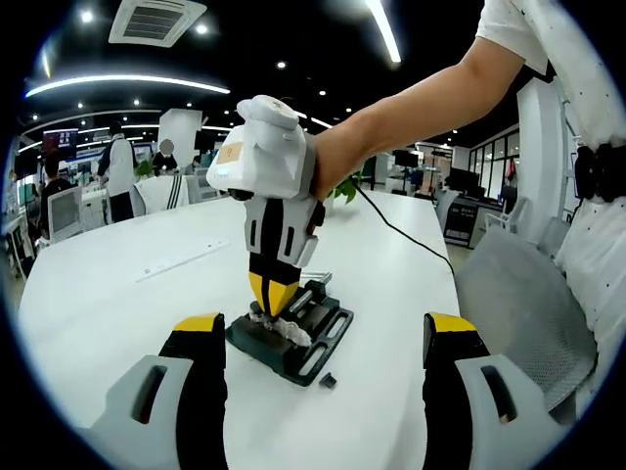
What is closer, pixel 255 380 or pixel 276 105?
pixel 276 105

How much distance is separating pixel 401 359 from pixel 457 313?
16.6 cm

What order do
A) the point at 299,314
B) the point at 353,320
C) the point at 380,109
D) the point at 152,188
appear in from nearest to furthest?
the point at 380,109 → the point at 299,314 → the point at 353,320 → the point at 152,188

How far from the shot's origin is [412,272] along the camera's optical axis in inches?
17.87

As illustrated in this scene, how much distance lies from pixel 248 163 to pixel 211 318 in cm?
9.8

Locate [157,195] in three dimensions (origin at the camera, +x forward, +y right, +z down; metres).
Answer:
(0.825, -0.854, -0.168)

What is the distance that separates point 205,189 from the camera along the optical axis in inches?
109.22

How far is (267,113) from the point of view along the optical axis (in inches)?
4.49

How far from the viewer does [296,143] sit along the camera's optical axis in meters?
0.145

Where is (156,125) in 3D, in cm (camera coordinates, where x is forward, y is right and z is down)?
(379.5, -448.7, -277.5)

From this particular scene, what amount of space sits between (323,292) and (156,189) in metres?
1.048

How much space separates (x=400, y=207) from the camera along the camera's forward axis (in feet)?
4.153

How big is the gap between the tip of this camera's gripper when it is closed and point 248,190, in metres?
0.103

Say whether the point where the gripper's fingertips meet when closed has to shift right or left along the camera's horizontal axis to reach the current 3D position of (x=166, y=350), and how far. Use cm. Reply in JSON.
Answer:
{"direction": "left", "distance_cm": 6.2}

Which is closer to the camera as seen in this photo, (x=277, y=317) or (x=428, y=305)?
(x=277, y=317)

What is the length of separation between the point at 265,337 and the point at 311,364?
0.068m

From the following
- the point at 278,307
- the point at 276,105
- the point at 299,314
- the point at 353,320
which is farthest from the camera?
the point at 353,320

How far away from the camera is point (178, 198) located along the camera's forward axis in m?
0.937

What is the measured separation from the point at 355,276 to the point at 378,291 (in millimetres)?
65

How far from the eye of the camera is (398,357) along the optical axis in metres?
0.221

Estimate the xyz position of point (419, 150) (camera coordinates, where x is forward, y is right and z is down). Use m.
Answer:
(5.383, 2.910, -2.300)

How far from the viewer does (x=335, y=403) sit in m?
0.160

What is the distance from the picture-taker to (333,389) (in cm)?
17.9

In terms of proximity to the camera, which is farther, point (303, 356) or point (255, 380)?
point (303, 356)

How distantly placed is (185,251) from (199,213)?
410 millimetres

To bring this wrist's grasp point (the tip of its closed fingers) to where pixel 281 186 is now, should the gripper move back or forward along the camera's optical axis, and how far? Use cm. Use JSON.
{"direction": "forward", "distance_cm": 3.3}

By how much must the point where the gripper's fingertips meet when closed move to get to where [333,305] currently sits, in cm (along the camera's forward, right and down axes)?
(18.2, 1.4, 5.8)
